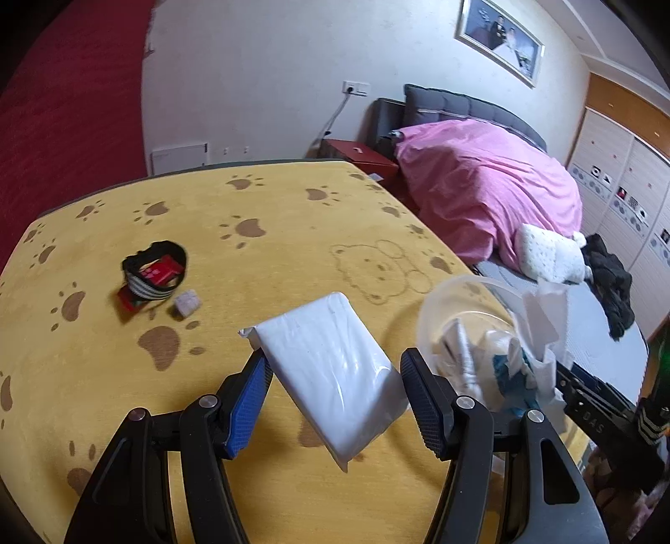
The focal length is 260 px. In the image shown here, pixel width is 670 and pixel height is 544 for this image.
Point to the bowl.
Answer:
(457, 293)

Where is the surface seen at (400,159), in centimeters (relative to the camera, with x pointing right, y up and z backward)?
(37.4, 71.2, -131.3)

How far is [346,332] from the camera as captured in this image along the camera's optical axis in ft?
0.390

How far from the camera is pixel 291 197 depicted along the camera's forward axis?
38.0 centimetres

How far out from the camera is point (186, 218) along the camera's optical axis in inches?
11.90

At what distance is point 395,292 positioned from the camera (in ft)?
0.905

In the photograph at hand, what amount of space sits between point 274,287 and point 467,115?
1910 mm

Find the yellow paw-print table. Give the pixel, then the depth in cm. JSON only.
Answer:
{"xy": [251, 234], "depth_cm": 30.1}

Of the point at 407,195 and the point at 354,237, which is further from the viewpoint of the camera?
the point at 407,195

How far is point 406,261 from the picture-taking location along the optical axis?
0.320 metres

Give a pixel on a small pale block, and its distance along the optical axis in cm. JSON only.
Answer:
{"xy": [186, 300], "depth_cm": 20.0}

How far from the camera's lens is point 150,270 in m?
0.192

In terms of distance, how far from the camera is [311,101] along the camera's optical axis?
1351 mm

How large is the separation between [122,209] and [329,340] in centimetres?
40.7

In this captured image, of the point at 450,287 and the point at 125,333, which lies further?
the point at 450,287

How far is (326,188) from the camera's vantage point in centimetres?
42.6

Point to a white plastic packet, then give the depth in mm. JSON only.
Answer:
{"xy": [331, 373], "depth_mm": 106}

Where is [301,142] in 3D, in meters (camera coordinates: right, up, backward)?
(-0.226, 0.947, -1.533)

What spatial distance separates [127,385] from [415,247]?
0.370m

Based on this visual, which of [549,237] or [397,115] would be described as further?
[397,115]

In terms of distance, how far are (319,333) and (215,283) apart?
167 millimetres
